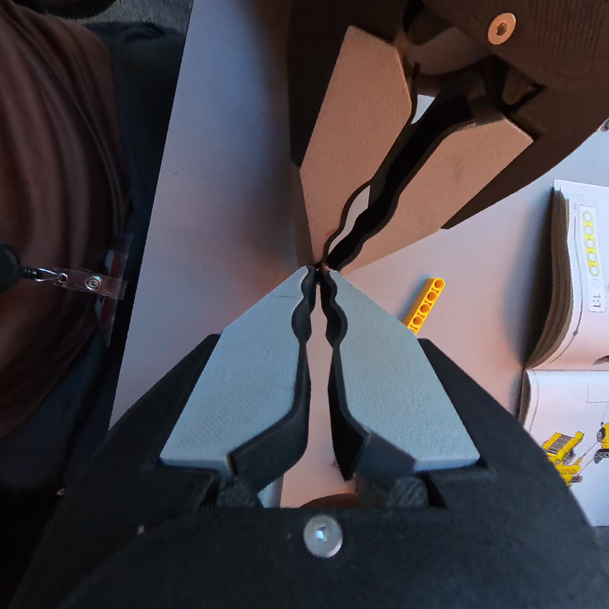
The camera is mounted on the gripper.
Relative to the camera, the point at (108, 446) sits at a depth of 68 millimeters.
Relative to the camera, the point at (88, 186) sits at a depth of 242 millimeters.
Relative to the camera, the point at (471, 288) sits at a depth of 198 millimeters.
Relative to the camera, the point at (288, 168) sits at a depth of 173 millimeters.
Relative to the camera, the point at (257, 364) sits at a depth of 87 millimeters.
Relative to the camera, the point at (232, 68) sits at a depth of 163 millimeters.
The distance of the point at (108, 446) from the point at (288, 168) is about 147 millimeters.
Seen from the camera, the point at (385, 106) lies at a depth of 94 millimeters.
